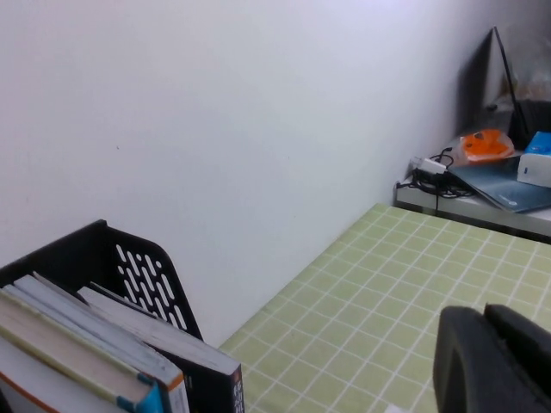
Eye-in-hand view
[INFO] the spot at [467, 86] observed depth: 1422mm
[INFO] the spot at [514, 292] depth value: 833mm
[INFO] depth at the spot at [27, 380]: 336mm
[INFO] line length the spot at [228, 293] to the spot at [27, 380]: 422mm
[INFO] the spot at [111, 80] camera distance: 501mm
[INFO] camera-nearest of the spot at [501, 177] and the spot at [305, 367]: the spot at [305, 367]
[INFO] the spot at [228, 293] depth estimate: 748mm
